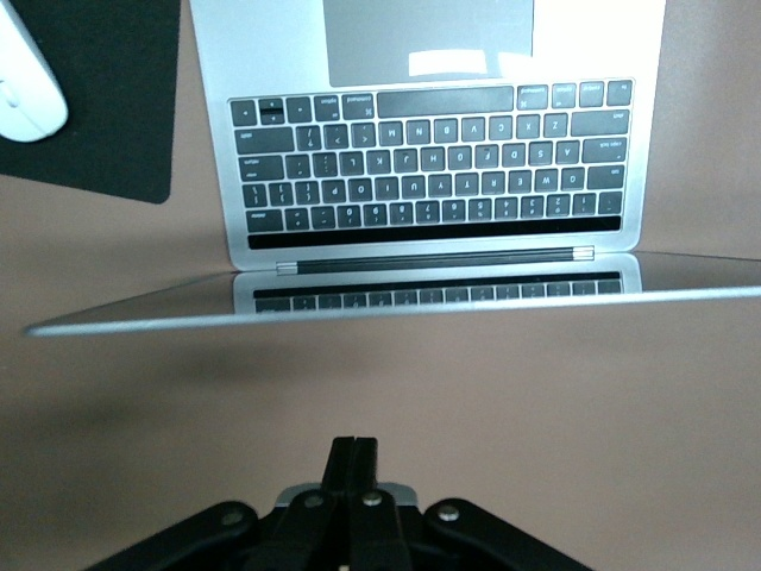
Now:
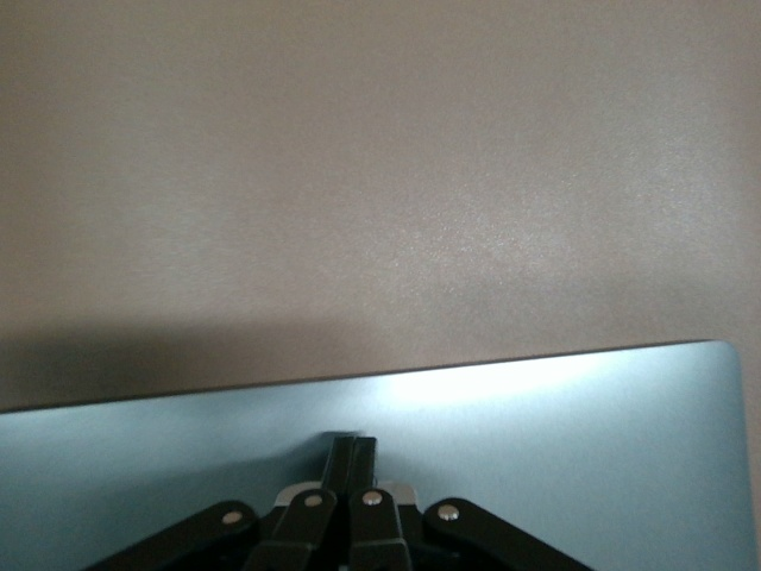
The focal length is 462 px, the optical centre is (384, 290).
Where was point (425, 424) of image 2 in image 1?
out of view
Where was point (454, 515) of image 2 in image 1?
on the gripper
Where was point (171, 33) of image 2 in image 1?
out of view
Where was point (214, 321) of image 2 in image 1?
out of view
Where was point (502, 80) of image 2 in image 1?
out of view
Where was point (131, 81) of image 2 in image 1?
out of view
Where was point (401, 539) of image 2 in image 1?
on the gripper
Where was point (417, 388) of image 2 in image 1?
out of view
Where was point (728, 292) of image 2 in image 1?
out of view
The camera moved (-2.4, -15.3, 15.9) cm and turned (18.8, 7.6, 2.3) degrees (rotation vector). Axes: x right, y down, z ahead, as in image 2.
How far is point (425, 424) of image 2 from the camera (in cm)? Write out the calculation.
Same point in image 1: out of view, so can't triangulate
Estimated depth ≈ 18.0 cm
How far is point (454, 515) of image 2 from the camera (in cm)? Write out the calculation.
Same point in image 1: it moves with the camera, so can't triangulate
Estimated depth ≈ 10.7 cm
